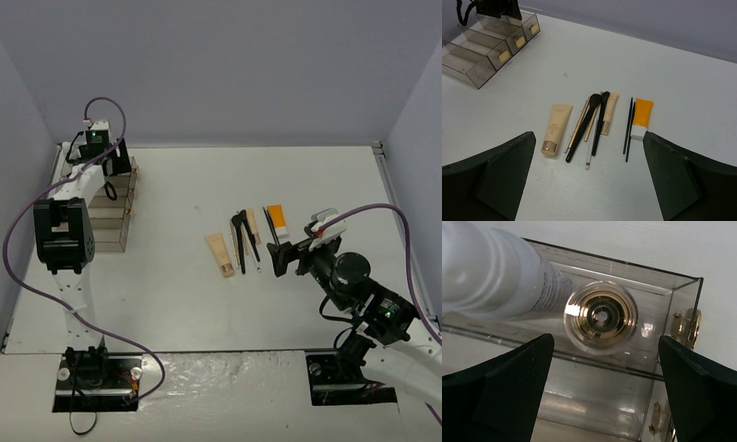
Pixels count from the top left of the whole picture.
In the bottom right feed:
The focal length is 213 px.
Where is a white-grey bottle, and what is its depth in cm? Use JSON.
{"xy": [490, 273], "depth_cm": 6.8}
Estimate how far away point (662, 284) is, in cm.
21.2
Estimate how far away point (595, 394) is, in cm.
21.3
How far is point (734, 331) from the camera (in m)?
0.22
